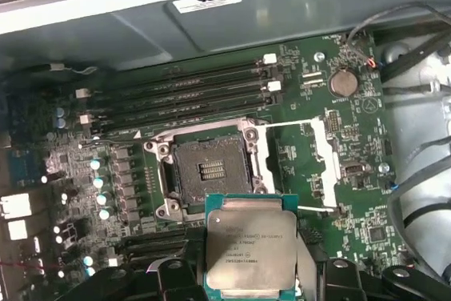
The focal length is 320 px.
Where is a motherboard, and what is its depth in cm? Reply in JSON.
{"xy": [127, 149], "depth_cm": 25.6}
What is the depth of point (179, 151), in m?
0.26
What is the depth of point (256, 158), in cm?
24.7
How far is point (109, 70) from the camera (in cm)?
25.4
